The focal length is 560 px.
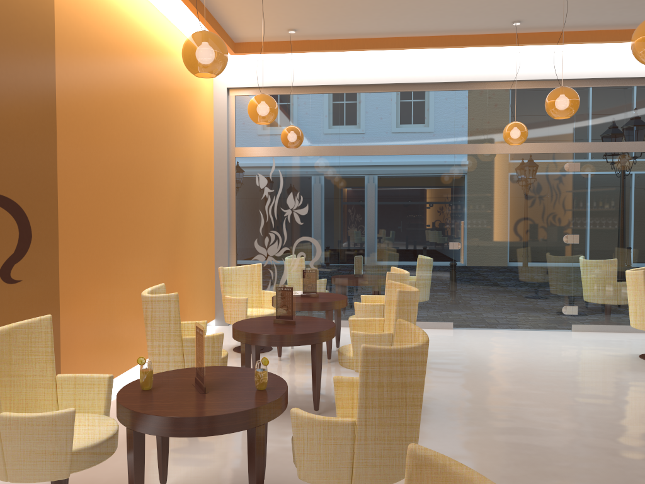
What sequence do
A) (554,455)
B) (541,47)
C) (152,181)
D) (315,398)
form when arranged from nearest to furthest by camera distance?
(554,455), (315,398), (152,181), (541,47)

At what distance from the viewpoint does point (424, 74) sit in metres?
7.85

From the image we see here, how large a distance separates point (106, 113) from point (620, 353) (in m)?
6.15

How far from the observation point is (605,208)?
7745 millimetres

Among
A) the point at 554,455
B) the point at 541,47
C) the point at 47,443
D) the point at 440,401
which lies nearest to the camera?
the point at 47,443

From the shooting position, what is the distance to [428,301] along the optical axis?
8047 millimetres

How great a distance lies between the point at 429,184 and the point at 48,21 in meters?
5.30

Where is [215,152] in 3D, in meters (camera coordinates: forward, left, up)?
(8.20, 1.57, 1.32)

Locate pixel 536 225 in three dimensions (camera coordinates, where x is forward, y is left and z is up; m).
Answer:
(7.86, -3.01, 0.23)

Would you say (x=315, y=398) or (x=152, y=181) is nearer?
(x=315, y=398)

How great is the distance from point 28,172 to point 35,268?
676mm

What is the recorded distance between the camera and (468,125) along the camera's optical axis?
7.90m

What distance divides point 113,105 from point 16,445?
341 centimetres

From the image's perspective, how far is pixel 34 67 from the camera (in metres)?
3.95

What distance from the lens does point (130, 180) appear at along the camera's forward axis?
5469mm

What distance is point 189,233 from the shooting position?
719 centimetres

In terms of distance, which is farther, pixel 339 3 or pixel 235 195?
pixel 235 195

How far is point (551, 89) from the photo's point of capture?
25.5 ft

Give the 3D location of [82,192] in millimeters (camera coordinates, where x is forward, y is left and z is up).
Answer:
(4593, 1976, 407)

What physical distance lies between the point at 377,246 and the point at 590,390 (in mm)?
3639

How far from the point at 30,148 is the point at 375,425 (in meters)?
3.07

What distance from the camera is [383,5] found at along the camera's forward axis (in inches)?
250

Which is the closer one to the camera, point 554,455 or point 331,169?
point 554,455
